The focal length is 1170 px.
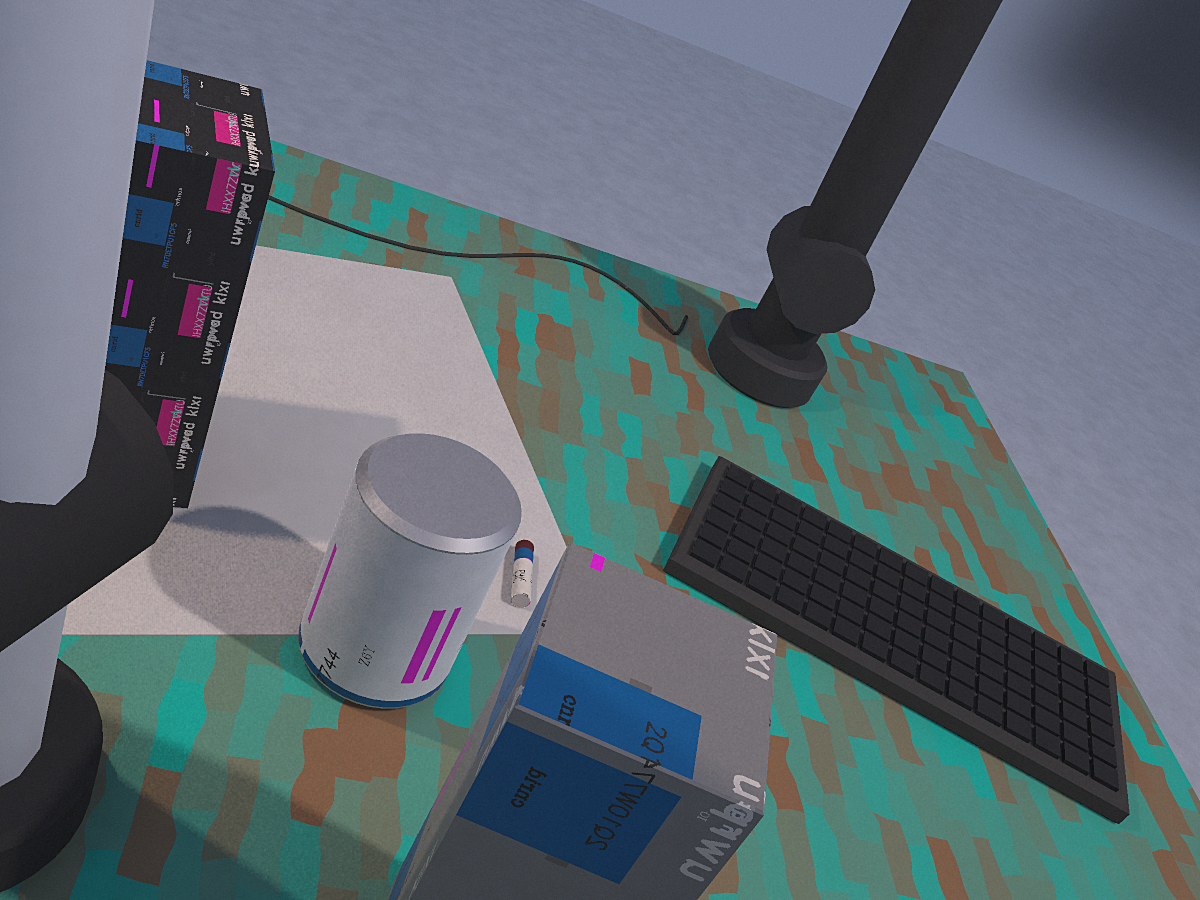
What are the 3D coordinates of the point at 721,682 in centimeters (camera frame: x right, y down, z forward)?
(3.6, 6.8, 34.3)

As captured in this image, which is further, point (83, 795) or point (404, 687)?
point (404, 687)

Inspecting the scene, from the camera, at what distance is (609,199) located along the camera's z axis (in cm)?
342.7

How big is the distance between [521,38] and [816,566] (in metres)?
3.858

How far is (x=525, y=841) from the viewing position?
1.094 ft

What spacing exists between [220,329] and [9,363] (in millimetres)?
231

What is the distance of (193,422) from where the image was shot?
1.809 ft

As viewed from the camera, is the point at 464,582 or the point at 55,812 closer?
the point at 55,812

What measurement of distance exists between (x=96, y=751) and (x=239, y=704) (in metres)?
0.084

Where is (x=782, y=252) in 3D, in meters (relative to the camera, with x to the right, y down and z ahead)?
(0.135, -0.146, 0.867)

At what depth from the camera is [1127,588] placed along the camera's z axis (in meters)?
2.838

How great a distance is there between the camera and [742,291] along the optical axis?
3294mm

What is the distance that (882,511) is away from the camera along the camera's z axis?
0.850m

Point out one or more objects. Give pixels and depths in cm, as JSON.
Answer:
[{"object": "can", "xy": [407, 569], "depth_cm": 48.1}]

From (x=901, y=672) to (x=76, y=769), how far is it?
452mm

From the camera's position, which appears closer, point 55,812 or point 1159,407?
point 55,812

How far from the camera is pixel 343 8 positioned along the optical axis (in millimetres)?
3775

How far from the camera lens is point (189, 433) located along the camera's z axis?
0.555 m
